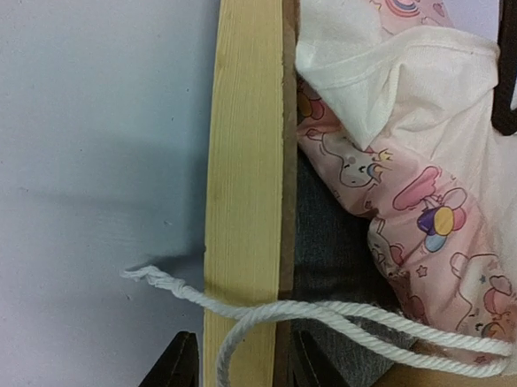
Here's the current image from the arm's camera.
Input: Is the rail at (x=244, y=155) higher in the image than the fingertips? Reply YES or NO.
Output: YES
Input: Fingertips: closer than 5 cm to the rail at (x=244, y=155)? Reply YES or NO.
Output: NO
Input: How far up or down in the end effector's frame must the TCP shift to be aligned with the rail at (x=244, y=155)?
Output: up by 4.3 cm
